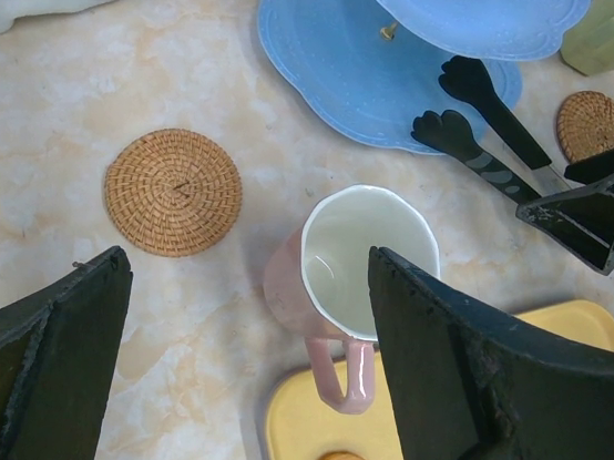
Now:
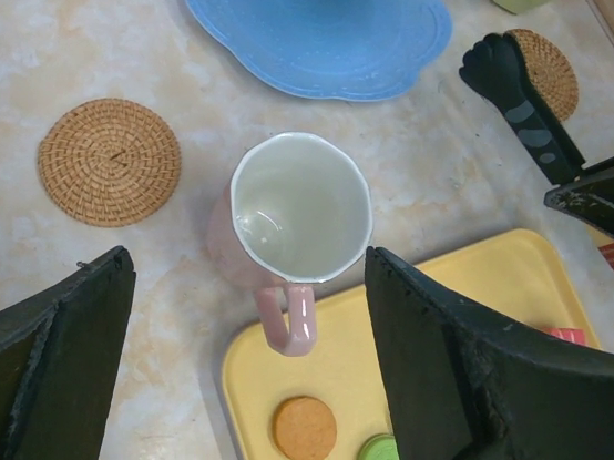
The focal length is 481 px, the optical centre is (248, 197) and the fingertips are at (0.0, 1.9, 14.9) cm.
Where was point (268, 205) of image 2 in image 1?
[325, 250]
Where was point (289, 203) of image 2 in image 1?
[347, 250]
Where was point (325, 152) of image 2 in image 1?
[395, 206]
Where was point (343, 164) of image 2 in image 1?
[412, 220]
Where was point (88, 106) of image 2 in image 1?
[156, 135]
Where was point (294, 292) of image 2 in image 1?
[353, 347]
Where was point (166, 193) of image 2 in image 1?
[225, 228]
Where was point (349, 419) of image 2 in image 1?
out of view
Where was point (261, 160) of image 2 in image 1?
[332, 208]
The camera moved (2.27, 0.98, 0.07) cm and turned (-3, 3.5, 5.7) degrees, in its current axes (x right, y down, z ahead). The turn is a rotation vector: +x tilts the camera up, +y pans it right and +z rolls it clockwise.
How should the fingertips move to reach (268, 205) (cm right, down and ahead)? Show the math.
Same point in image 1: (325, 250)
Lens distortion: small
With the camera's turn undone = (325, 250) rotated by (3, -3.5, -5.7) degrees = (298, 218)
Disparity in x = 298 - 268 = 30 px
Pixels from centre = 298 - 248 = 50 px
Depth = (focal length × move right - pixels from centre × move ahead) / disparity = (481 × 2.27 - 50 × 0.07) / 30 = (1091.87 - 3.5) / 30 = 1088.37 / 30 = 36.3 cm
Right of the camera = (x - centre x) × depth / focal length = (268 - 248) × 36.3 / 481 = 1.5 cm
Down from the camera = (y - centre y) × depth / focal length = (205 - 197) × 36.3 / 481 = 0.6 cm
Offset = (right, down, depth) - fingertips = (1.5, 0.6, 36.3) - (0.0, 1.9, 14.9) = (1.5, -1.3, 21.4) cm
Between the fingers? no
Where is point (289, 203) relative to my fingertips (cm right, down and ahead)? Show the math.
Same point in image 1: (347, 250)
Lens distortion: small
With the camera's turn undone = (347, 250) rotated by (3, -3.5, -5.7) degrees = (320, 216)
Disparity in x = 320 - 289 = 31 px
Pixels from centre = 320 - 248 = 72 px
Depth = (focal length × move right - pixels from centre × move ahead) / disparity = (481 × 2.27 - 72 × 0.07) / 31 = (1091.87 - 5.04) / 31 = 1086.83 / 31 = 35.1 cm
Right of the camera = (x - centre x) × depth / focal length = (289 - 248) × 35.1 / 481 = 3.0 cm
Down from the camera = (y - centre y) × depth / focal length = (203 - 197) × 35.1 / 481 = 0.4 cm
Offset = (right, down, depth) - fingertips = (3.0, 0.4, 35.1) - (0.0, 1.9, 14.9) = (3.0, -1.5, 20.2) cm
Between the fingers? no
